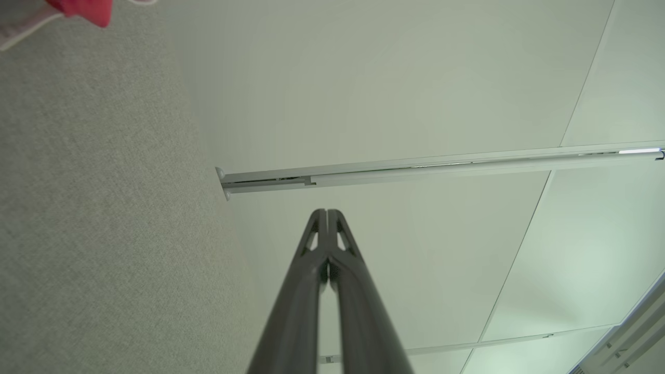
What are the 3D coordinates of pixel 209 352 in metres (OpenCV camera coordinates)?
(-0.143, 0.179, 0.285)

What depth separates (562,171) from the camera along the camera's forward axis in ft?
2.677

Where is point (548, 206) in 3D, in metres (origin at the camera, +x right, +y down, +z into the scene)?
(0.767, 0.035, 0.887)

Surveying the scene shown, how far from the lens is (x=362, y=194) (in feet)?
2.645

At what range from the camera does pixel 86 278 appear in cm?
15.2

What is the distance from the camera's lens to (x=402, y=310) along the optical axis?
1123 millimetres

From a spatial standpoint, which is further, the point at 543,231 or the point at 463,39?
the point at 543,231

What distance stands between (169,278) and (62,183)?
0.123m

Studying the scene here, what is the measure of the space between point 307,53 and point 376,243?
63.4 cm

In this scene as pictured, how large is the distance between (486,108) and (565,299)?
1.051 metres

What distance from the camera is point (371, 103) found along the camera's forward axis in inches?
26.30

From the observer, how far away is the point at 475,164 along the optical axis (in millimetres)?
779

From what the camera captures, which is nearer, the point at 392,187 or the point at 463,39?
the point at 463,39

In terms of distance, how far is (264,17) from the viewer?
55.2 centimetres

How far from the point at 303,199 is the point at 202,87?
402mm

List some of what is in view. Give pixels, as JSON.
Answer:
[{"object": "garment", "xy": [86, 9]}]

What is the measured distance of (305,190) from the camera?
785mm

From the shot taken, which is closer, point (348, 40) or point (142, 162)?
point (142, 162)
